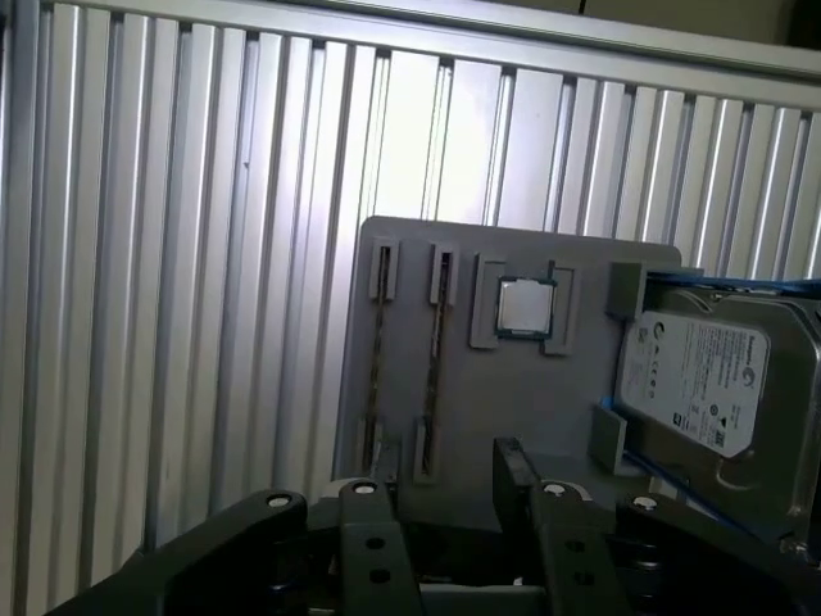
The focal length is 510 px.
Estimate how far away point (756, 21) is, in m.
0.32
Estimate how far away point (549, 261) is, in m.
0.31
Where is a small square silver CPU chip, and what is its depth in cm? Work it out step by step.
Pixel: (526, 298)
Opposite edges: (523, 338), (527, 279)
Span in pixels = sqrt((527 - 523)^2 + (338 - 279)^2) = 59 px
Real span: about 3.6 cm
Depth = focal length * real span / span in pixels = 510 * 3.6 / 59 = 31.1 cm
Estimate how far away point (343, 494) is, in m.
0.11
